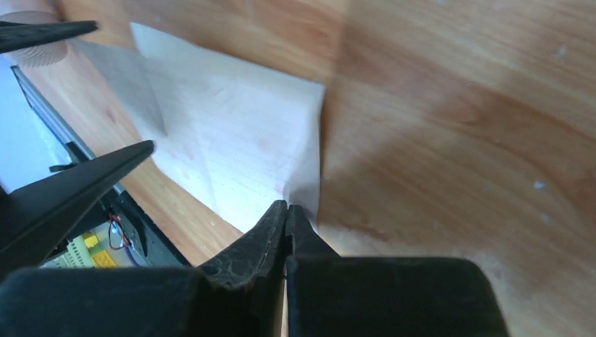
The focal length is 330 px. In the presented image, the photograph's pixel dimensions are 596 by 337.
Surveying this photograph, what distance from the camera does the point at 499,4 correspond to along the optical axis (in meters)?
0.066

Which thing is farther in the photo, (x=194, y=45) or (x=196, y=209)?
(x=196, y=209)

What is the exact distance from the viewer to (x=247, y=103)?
13.8 cm

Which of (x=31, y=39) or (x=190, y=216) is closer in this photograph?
(x=31, y=39)

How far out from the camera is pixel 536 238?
82 mm

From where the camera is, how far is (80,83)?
1.033 ft

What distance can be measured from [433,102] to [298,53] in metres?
0.048

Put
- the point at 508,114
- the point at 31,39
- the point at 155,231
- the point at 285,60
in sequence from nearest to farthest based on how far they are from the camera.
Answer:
the point at 508,114 < the point at 285,60 < the point at 31,39 < the point at 155,231

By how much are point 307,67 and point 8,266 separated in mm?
141

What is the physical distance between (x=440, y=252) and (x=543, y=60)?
0.063 meters

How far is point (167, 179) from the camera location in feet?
0.854

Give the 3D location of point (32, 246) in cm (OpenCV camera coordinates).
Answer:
(-11.2, 3.3, 13.9)

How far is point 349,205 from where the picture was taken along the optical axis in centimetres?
12.5

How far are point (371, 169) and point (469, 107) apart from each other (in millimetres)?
38

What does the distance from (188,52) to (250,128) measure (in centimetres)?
4.8

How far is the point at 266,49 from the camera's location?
11.9cm

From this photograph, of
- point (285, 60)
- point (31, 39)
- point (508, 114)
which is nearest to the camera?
point (508, 114)

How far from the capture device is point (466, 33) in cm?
7.3

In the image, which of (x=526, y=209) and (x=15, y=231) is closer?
(x=526, y=209)

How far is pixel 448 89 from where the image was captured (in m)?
0.081

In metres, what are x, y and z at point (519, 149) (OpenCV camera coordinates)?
(0.052, -0.004, 0.076)

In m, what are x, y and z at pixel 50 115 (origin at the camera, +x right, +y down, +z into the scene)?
(-0.396, -0.085, 0.523)

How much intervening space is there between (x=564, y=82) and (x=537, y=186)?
0.081ft
